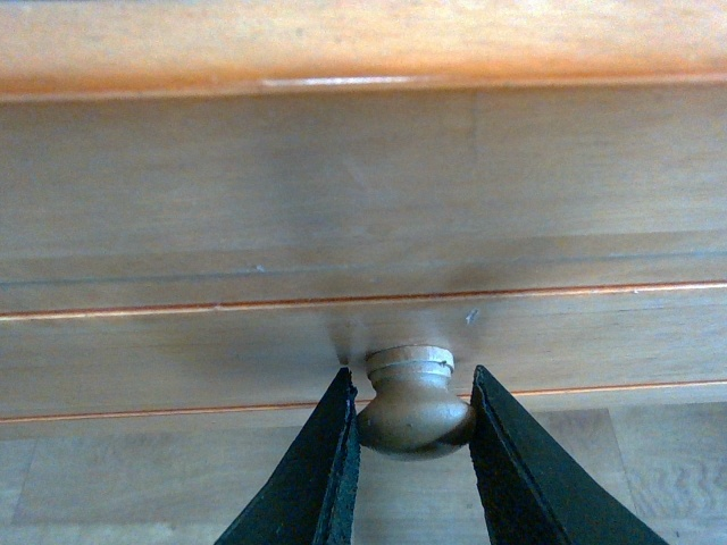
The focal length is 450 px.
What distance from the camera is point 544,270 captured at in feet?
0.213

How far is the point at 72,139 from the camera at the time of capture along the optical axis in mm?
43

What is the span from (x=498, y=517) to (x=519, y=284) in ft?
0.134

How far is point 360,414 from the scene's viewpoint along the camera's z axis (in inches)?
3.50

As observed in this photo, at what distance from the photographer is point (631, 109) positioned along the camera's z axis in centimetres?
4.4

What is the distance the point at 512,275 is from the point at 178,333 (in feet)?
0.178

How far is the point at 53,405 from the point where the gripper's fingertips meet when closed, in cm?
9.0

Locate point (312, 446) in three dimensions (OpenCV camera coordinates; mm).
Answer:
(-8, 27, 72)

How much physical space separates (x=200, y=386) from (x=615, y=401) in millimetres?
125

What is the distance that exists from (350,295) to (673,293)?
0.052 m

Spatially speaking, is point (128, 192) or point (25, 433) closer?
point (128, 192)

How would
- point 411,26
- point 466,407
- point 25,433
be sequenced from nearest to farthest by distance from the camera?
point 411,26 → point 466,407 → point 25,433

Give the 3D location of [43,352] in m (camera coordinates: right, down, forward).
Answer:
(-0.057, 0.013, 0.079)

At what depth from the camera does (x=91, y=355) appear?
8.2 cm

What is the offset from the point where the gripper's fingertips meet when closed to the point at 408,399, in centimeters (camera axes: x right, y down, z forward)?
(0.0, 0.0, -1.6)

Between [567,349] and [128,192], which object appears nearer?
[128,192]

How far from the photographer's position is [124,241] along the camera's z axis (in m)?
0.055

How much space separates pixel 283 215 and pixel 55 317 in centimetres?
4.3

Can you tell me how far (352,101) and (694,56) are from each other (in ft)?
0.104

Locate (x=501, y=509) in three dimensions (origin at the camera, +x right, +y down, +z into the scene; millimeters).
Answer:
(23, 39, 75)

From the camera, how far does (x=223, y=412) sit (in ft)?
0.428

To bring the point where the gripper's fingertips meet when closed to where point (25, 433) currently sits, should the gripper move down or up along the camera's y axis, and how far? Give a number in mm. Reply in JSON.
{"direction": "down", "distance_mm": 26}

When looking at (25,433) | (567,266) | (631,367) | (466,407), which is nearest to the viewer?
(567,266)

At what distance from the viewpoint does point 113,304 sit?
67 millimetres

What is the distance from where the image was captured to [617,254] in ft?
0.204

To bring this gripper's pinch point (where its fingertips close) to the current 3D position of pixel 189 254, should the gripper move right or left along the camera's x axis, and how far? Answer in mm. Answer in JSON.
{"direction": "left", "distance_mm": 30}
